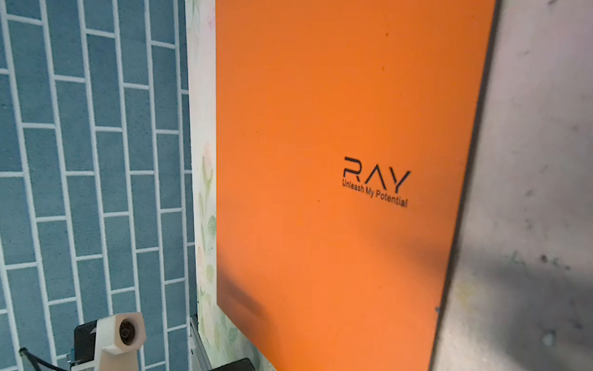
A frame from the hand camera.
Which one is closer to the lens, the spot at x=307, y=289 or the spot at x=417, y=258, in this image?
The spot at x=417, y=258.
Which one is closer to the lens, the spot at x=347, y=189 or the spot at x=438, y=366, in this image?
The spot at x=438, y=366.
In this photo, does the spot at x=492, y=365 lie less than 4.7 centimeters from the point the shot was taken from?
No.
